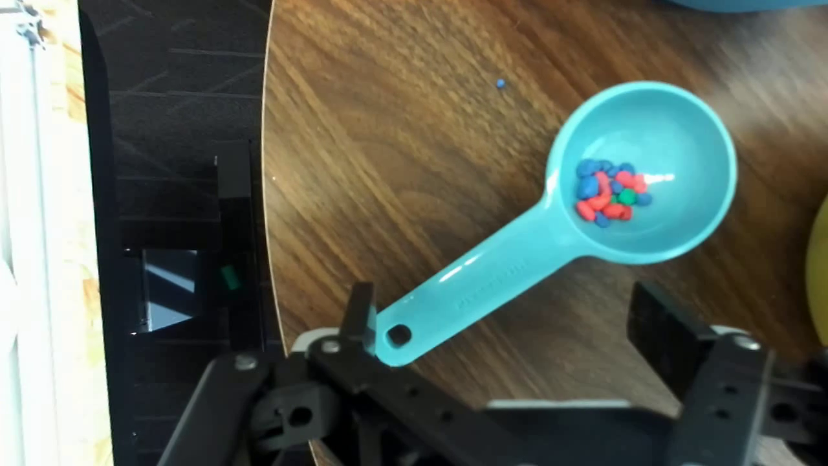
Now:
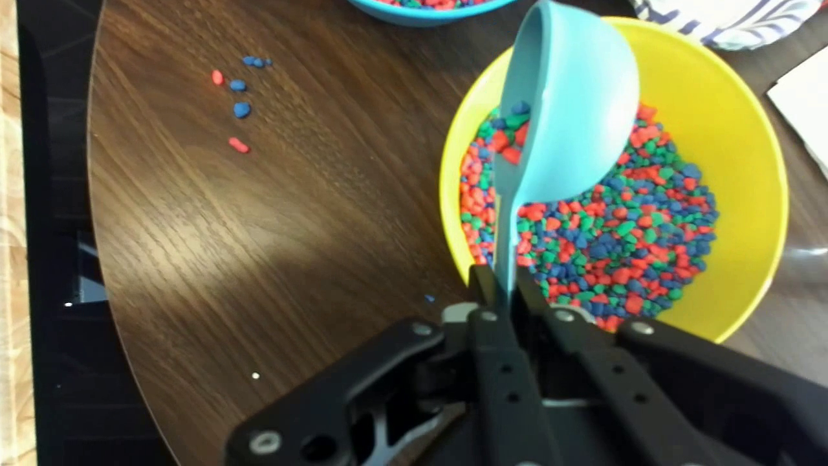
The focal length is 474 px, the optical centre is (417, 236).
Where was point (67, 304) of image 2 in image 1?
[133, 334]
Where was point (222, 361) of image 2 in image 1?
out of view
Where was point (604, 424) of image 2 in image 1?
on the gripper
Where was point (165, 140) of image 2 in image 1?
[369, 181]
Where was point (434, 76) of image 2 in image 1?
[738, 83]
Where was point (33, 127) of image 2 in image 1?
[98, 135]
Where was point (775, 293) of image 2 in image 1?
out of view
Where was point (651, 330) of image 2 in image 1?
on the gripper
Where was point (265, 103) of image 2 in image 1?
[507, 126]
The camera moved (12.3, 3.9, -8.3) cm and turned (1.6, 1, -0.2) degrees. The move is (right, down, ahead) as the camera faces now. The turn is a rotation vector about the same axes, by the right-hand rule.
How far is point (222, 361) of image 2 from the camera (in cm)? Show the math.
In image 1: out of view, so can't triangulate
Depth by eye ≈ 26.6 cm
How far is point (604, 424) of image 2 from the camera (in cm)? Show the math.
In image 1: it moves with the camera, so can't triangulate
Depth by eye ≈ 9.0 cm
